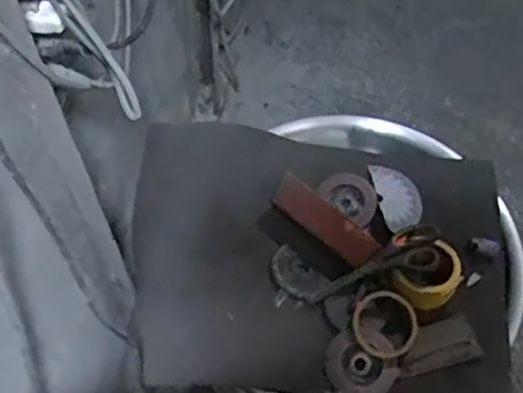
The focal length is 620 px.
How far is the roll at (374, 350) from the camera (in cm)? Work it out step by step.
Opposite edges: (385, 290), (385, 359)
Actual size: about 9.5 cm
Size in pixels = 359 - 290 = 69 px
Depth = focal length * actual size / size in pixels = 620 * 9.5 / 69 = 85.4 cm
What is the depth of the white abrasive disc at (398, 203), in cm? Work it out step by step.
Opposite edges: (373, 165), (396, 233)
Actual size: about 11.4 cm
Size in pixels = sqrt((396 - 373)^2 + (233 - 165)^2) = 72 px
Depth = focal length * actual size / size in pixels = 620 * 11.4 / 72 = 98.2 cm
